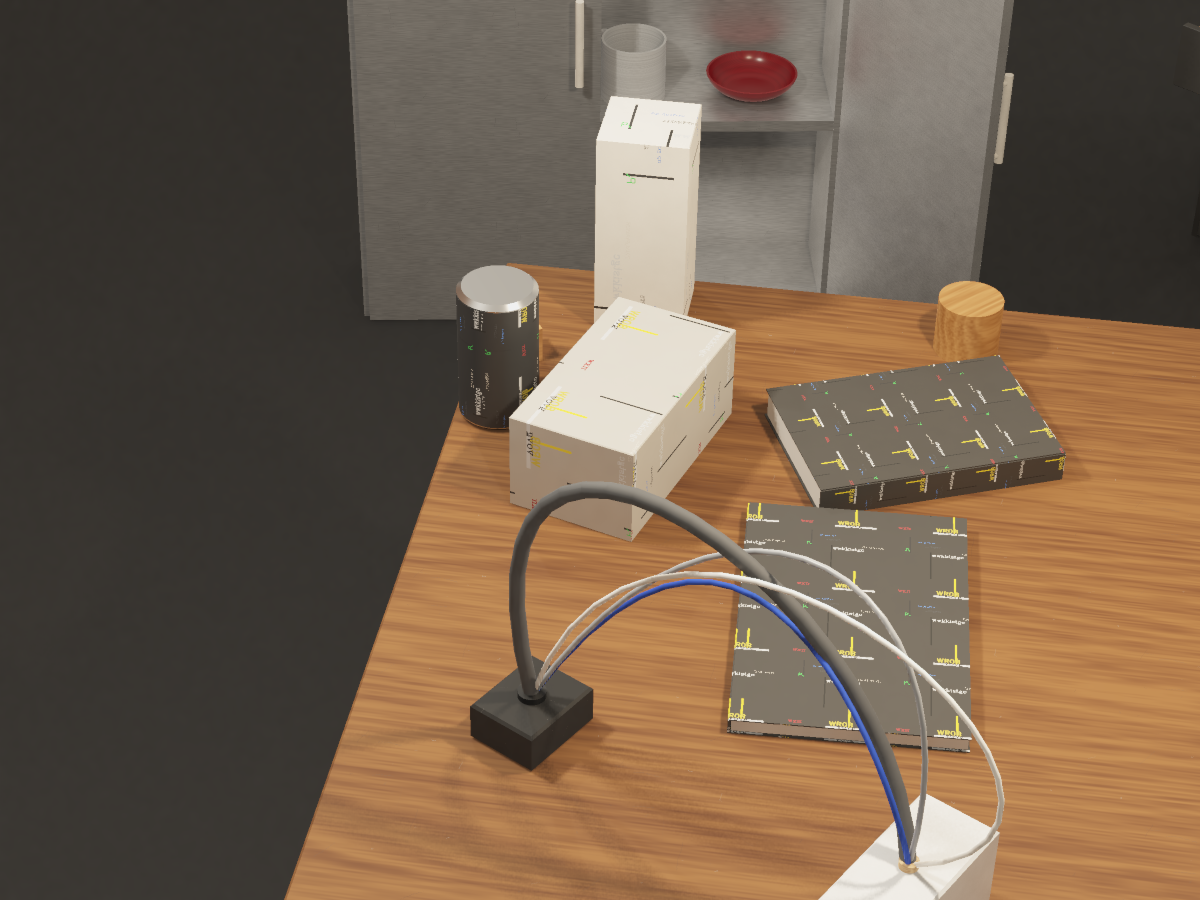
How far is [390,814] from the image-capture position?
5.378 feet

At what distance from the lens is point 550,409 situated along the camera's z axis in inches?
73.56

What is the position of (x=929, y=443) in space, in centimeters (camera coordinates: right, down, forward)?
(26.1, -0.5, 193.6)

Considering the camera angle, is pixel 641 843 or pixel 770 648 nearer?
pixel 641 843

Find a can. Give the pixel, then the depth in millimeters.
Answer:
[496,343], 1931 millimeters

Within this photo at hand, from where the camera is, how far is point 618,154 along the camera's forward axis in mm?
2004

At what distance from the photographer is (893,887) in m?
1.504

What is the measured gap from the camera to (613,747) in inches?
66.67

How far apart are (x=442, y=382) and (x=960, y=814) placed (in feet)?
6.063

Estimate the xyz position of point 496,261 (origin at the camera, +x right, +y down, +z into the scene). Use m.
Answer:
(-0.143, -0.261, 3.381)

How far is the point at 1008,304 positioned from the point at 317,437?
1.013m

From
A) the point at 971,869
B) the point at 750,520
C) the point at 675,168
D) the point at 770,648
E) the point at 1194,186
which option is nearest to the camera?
the point at 971,869

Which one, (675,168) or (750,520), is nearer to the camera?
(750,520)

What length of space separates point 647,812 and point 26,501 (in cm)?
165.2

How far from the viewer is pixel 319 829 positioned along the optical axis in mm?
1627

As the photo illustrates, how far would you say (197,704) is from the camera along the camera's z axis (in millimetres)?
2803

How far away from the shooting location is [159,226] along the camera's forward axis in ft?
11.912

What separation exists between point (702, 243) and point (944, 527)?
174.6 centimetres

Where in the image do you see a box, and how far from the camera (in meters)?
[623, 413], 1.865 meters
